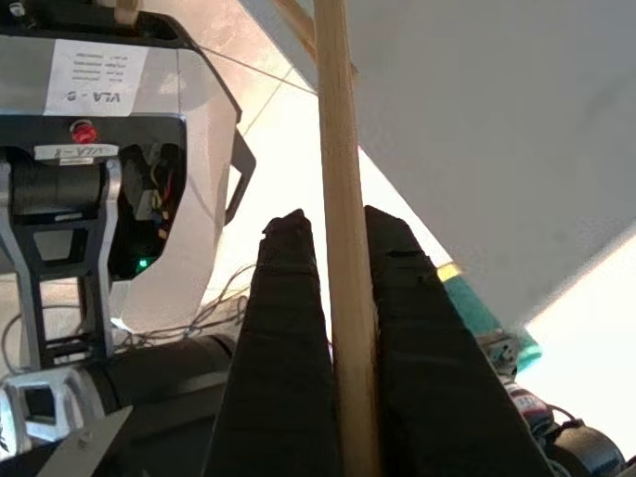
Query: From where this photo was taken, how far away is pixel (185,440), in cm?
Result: 45.6 cm
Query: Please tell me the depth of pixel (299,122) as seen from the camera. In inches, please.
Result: 49.2 in
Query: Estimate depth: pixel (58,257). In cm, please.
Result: 85.0 cm
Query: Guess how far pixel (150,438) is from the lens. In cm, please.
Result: 45.0 cm
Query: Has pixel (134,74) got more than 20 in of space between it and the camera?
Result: Yes
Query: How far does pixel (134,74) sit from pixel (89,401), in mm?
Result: 367 mm
